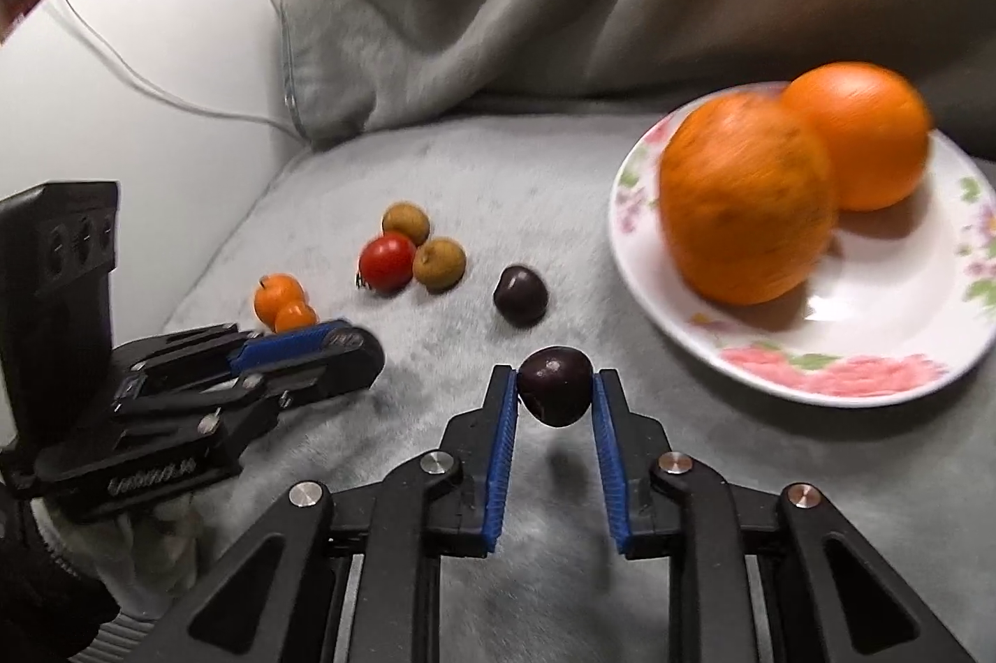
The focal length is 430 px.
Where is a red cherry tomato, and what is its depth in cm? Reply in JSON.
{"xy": [388, 258], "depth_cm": 21.8}
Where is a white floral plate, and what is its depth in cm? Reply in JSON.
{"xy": [908, 296], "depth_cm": 12.6}
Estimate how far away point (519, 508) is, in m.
0.134
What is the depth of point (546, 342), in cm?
17.8
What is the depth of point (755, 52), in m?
0.199
